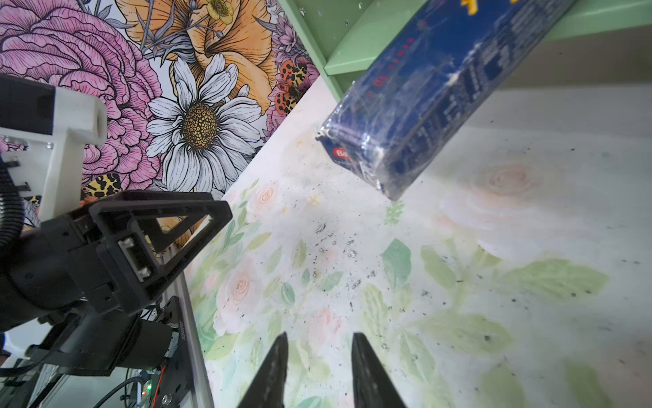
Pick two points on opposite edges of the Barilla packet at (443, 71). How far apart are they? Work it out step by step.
True size ≈ 5.8 cm
Edge pixels: (399, 32), (479, 103)
Size in pixels = √((479 − 399)² + (103 − 32)²) = 107 px
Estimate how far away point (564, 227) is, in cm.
17.4
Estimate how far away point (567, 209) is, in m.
0.178
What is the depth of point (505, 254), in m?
0.187
